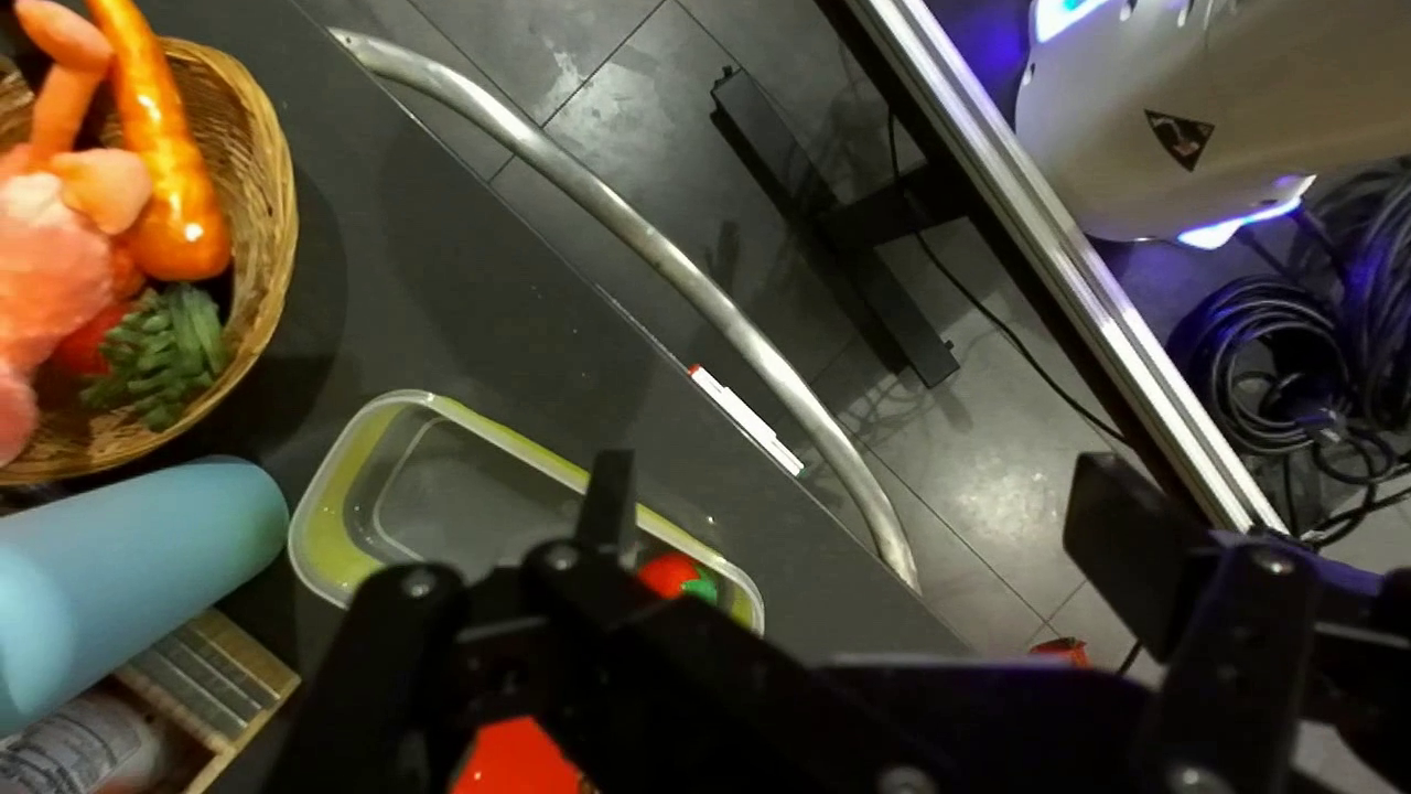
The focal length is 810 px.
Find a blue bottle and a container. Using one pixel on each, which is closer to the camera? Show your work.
Blue bottle: pixel (125, 555), depth ≈ 31.6 cm
Container: pixel (438, 489), depth ≈ 47.0 cm
Compare the depths: 31.6 < 47.0
Closer: blue bottle
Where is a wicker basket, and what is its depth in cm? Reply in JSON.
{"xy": [85, 442], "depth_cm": 39.2}
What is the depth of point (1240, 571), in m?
0.113
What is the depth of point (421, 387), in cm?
45.4
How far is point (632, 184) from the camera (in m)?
1.202
